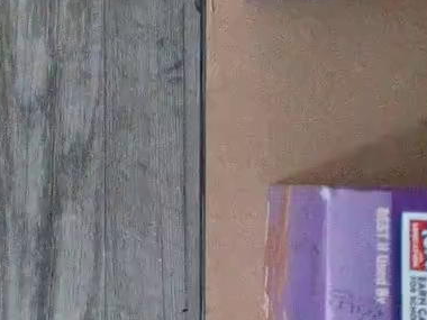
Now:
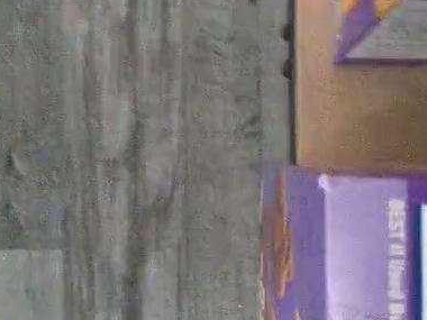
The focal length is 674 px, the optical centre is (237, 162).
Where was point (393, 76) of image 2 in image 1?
[306, 6]
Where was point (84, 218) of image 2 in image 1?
out of view
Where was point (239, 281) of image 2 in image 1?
[160, 232]
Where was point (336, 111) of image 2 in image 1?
[246, 43]
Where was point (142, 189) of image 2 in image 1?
[59, 135]
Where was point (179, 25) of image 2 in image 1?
out of view
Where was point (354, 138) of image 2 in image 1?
[264, 71]
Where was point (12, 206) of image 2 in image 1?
out of view
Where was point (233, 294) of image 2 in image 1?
[153, 246]
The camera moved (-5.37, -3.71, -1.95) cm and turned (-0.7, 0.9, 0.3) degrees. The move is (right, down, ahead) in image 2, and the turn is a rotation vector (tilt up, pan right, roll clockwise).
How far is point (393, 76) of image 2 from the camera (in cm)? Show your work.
In image 1: (306, 6)
Lens distortion: small
Without the rotation = (306, 6) rotated by (0.7, -0.9, -0.3) degrees = (295, -3)
Shift in x = 295 - 393 = -98 px
Pixels from centre = 295 - 237 = 58 px
Depth = (focal length · move right - pixels from centre · move ahead) / shift = (674 · (-5.37) - 58 · (-1.95)) / (-98) = (-3619.38 - (-113.1)) / (-98) = -3506.28 / (-98) = 35.8 cm
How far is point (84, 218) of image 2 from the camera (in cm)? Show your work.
In image 1: out of view, so can't triangulate
Depth by eye ≈ 41.9 cm
